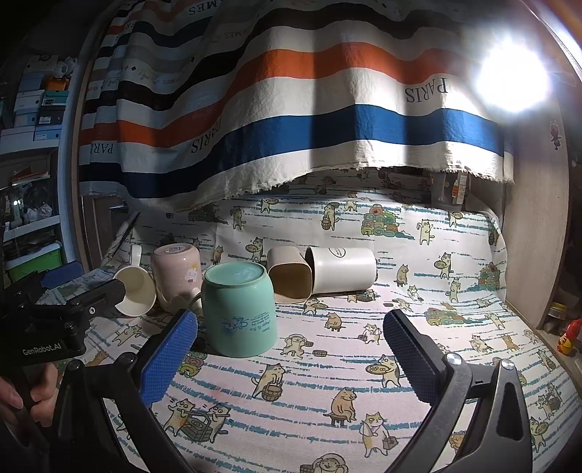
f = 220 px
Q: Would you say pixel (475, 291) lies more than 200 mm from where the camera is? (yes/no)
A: Yes.
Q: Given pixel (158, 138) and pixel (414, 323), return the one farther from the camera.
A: Pixel (158, 138).
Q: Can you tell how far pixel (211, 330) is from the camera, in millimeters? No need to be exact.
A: ~222 mm.
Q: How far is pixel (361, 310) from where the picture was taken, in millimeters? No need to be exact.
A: ~320 mm.
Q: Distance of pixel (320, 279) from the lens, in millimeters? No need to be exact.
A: ~336 mm.
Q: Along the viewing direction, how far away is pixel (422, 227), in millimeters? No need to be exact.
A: ~383 mm.
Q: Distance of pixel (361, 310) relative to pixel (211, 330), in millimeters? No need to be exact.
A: ~218 mm.
